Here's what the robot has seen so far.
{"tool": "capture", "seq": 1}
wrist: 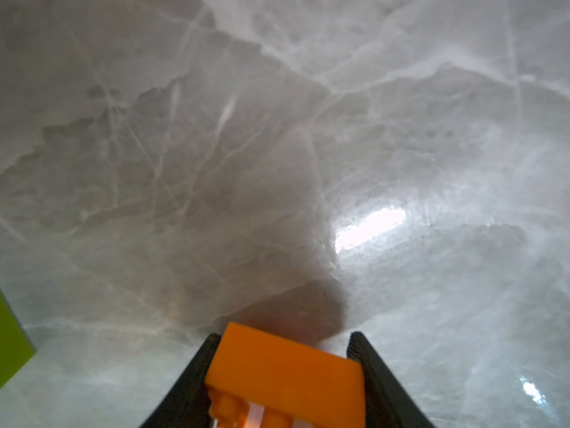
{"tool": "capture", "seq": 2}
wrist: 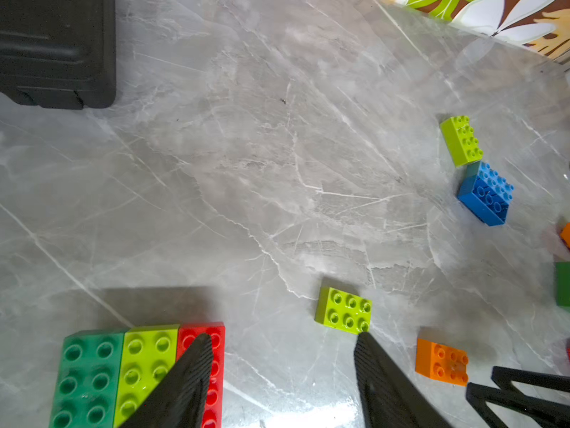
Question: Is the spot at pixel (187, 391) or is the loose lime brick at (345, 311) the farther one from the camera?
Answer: loose lime brick at (345, 311)

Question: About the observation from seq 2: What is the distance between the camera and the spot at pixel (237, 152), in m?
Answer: 0.25

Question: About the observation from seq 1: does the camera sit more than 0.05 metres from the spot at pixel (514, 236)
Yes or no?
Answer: yes

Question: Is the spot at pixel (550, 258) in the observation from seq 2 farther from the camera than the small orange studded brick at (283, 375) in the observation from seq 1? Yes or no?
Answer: yes

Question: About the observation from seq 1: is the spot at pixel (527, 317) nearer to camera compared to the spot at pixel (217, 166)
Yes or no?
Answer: no

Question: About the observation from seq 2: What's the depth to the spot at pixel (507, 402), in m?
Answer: 0.19

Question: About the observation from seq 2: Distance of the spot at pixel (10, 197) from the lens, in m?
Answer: 0.18

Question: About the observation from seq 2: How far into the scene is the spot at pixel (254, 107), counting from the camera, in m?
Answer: 0.26

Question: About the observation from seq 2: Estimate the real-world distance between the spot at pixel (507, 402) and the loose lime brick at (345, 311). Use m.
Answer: 0.14

